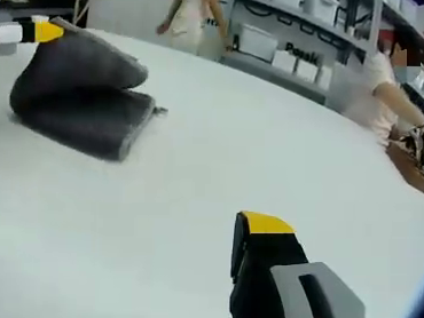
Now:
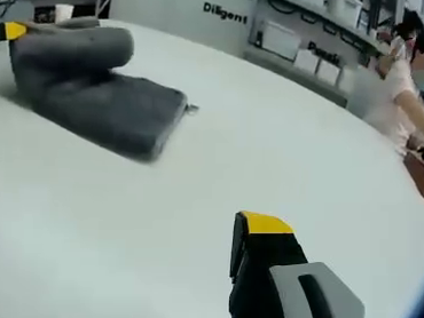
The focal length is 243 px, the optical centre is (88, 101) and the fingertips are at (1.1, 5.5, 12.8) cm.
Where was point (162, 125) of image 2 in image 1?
[130, 127]
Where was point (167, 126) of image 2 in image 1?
[135, 128]
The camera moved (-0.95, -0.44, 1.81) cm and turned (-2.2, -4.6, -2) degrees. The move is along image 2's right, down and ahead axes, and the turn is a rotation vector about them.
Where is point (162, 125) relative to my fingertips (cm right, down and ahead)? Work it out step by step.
In image 1: (130, 127)
Lens distortion: too large to triangulate
Depth by eye ≈ 31.4 cm
Right of the camera ≈ 9.9 cm
Down from the camera ≈ 3.1 cm
From the fingertips = (right, down, depth) − fingertips = (9.9, 3.1, 31.4) − (1.1, 5.5, 12.8) = (8.8, -2.4, 18.6) cm
Between the fingers? no
